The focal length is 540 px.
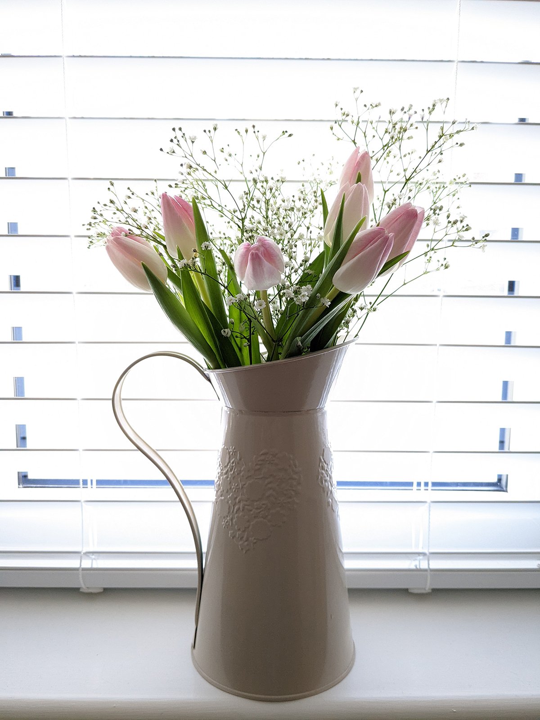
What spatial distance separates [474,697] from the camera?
62 centimetres

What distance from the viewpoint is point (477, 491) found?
84 cm

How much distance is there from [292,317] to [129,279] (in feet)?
0.54

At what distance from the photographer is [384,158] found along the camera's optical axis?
24.7 inches

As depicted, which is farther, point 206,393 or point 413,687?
point 206,393

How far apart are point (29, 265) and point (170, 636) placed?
0.54 metres

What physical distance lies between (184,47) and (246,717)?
2.67 ft

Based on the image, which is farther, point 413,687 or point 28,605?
point 28,605

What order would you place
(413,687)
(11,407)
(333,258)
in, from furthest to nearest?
(11,407)
(413,687)
(333,258)

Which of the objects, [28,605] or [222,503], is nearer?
[222,503]

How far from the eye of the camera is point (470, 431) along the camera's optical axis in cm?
80

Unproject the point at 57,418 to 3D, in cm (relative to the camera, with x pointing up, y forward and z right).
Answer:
(-8, 79, -31)

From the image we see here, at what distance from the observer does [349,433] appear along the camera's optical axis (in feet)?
2.62

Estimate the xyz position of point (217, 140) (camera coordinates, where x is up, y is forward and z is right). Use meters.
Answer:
(0.30, 0.73, -0.07)

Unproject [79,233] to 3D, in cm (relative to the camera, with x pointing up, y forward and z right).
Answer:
(18, 76, -27)

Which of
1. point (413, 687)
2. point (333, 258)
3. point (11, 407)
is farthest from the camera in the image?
point (11, 407)

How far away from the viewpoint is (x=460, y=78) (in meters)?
0.73

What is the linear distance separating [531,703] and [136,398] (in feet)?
2.02

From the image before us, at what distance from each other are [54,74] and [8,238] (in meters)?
0.23

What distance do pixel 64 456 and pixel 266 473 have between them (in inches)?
15.1

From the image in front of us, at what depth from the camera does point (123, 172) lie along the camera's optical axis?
2.43ft

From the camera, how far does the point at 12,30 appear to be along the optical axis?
0.72 meters

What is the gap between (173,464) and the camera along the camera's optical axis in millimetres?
797
